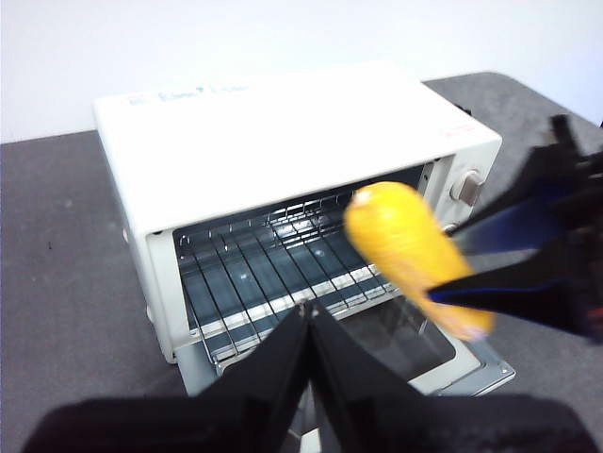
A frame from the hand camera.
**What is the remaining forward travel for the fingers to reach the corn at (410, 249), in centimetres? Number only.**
12

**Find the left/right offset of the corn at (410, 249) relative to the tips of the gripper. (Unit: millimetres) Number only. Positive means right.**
+58

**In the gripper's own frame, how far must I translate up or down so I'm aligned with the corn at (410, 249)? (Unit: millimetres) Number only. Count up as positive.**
-29

